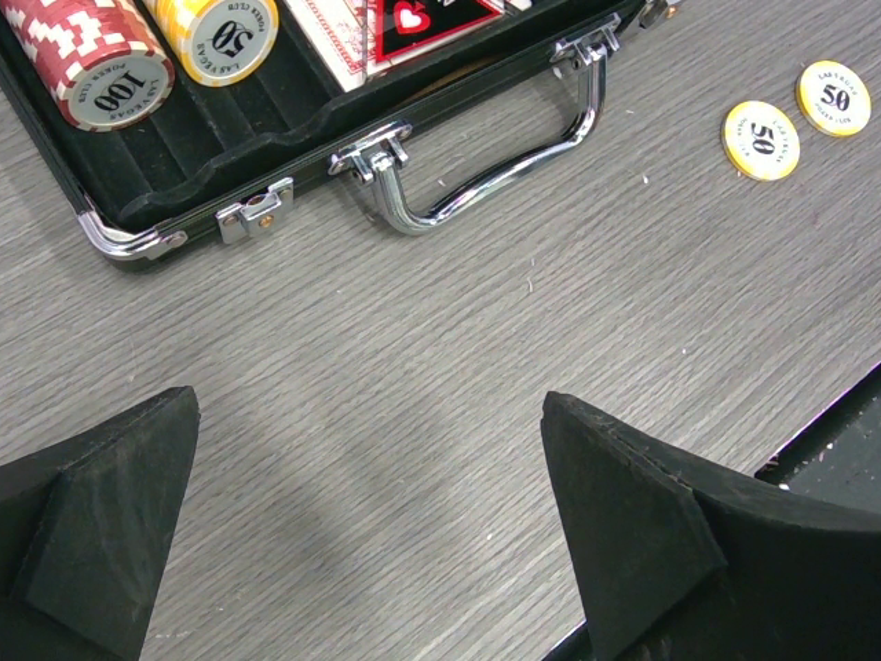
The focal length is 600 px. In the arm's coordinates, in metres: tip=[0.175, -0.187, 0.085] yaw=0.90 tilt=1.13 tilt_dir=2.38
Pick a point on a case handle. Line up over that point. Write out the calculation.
Case handle: at (372, 157)
Going straight down, the gripper lands at: (334, 429)
Error right in the image ~ 0.008 m
Error up in the image ~ 0.091 m
Image right, in the arm's axes = (cos(yaw), sin(yaw)) = (cos(0.90), sin(0.90)) = (0.622, 0.783)
Image up, in the arm's axes = (-sin(yaw), cos(yaw)) = (-0.783, 0.622)
Move = error right * image right + error up * image up = 0.008 * (0.622, 0.783) + 0.091 * (-0.783, 0.622) = (-0.066, 0.063) m
New position = tip + move = (0.175, -0.187) + (-0.066, 0.063) = (0.109, -0.124) m
Distance to move = sqrt((-0.066)**2 + 0.063**2) = 0.091 m
Already lined up (within 0.02 m)? 0.091 >= 0.02, so no
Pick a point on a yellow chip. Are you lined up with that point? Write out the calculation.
Yellow chip: at (761, 141)
Going straight down, the gripper lands at: (334, 429)
Error right in the image ~ 0.199 m
Error up in the image ~ 0.135 m
Image right, in the arm's axes = (cos(yaw), sin(yaw)) = (cos(0.90), sin(0.90)) = (0.622, 0.783)
Image up, in the arm's axes = (-sin(yaw), cos(yaw)) = (-0.783, 0.622)
Move = error right * image right + error up * image up = 0.199 * (0.622, 0.783) + 0.135 * (-0.783, 0.622) = (0.018, 0.240) m
New position = tip + move = (0.175, -0.187) + (0.018, 0.240) = (0.193, 0.053) m
Distance to move = sqrt(0.018**2 + 0.240**2) = 0.241 m
Lined up (within 0.02 m)? 0.241 >= 0.02, so no
